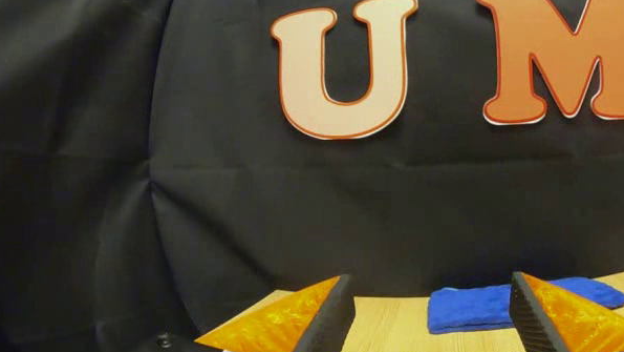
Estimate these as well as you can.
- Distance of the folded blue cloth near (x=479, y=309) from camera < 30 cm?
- No
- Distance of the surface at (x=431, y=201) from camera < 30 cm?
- No
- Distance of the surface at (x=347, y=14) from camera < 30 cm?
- No
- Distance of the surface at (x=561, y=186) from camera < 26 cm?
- No
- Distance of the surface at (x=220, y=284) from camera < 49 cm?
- No
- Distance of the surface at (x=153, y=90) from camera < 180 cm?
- Yes
